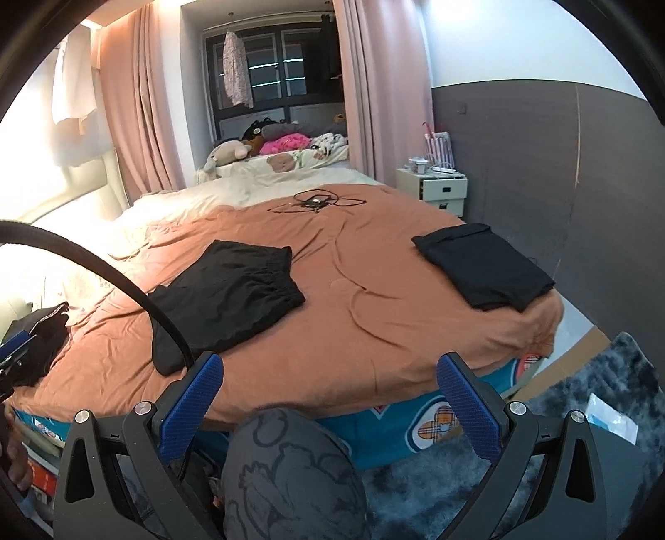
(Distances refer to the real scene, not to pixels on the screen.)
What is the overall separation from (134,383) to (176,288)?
10.26 inches

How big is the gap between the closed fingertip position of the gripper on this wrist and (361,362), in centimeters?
21.4

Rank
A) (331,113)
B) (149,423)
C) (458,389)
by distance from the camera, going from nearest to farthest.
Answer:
(149,423)
(458,389)
(331,113)

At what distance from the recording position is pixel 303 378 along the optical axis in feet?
1.01

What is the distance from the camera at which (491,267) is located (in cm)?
44.1

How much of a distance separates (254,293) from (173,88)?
5.201 feet

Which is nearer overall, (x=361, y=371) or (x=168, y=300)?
(x=361, y=371)

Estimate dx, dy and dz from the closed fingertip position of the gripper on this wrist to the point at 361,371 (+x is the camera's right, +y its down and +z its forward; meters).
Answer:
(0.040, 0.077, 0.190)

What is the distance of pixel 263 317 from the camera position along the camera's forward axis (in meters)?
0.39

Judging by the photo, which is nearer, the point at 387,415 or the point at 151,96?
the point at 387,415

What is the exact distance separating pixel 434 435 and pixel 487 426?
1.658 ft

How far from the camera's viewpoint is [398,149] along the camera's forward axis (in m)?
1.66

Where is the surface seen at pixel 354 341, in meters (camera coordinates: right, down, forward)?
(0.036, 0.083, 0.359)

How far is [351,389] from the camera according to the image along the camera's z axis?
0.31 metres

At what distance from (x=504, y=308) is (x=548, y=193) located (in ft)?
3.77

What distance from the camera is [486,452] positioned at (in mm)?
63

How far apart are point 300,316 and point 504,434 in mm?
375

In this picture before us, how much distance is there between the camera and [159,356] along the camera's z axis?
332 millimetres

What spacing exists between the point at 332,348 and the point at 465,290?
9.63 inches

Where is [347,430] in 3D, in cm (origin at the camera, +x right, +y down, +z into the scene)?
(3.3, 25.4, 40.1)

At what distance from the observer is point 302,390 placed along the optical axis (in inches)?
11.93

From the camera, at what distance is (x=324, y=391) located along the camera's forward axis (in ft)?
1.00

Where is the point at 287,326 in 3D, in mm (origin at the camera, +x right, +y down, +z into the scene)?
(-62, 69, 400)

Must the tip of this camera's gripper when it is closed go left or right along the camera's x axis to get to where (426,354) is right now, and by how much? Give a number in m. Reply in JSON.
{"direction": "right", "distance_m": 0.127}

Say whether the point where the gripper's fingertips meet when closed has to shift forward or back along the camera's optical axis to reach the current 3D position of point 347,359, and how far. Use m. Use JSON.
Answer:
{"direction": "forward", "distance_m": 0.202}

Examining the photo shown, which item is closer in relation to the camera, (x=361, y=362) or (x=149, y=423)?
(x=149, y=423)

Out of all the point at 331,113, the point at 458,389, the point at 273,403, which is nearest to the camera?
the point at 458,389
